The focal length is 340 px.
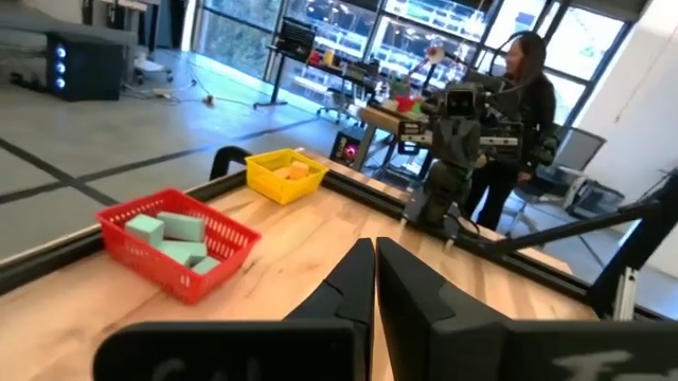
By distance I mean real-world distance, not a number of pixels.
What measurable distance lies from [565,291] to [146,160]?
257.5 cm

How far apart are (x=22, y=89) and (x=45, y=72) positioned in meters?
0.231

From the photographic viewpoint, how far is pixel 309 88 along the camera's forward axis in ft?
16.320

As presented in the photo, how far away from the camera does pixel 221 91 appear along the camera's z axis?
467.2 centimetres

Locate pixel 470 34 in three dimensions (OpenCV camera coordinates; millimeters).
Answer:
(1544, -1920, 4093)

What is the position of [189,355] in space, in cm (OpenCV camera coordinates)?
(-1.6, 1.7, 3.6)

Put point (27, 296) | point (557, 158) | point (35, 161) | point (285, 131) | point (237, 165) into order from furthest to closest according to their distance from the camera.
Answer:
1. point (285, 131)
2. point (557, 158)
3. point (35, 161)
4. point (237, 165)
5. point (27, 296)

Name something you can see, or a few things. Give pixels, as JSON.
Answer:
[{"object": "red bin", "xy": [217, 266]}]

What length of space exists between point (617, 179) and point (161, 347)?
18.857 ft

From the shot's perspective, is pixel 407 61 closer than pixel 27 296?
No

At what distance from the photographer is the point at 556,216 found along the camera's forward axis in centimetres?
431.0

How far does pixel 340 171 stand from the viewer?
91.1 cm

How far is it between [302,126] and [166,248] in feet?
13.548

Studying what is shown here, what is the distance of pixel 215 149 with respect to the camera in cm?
300.0

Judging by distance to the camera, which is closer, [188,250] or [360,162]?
[188,250]

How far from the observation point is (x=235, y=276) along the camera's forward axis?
0.440 m

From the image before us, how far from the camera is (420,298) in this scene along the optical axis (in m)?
0.066

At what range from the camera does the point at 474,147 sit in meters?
0.502
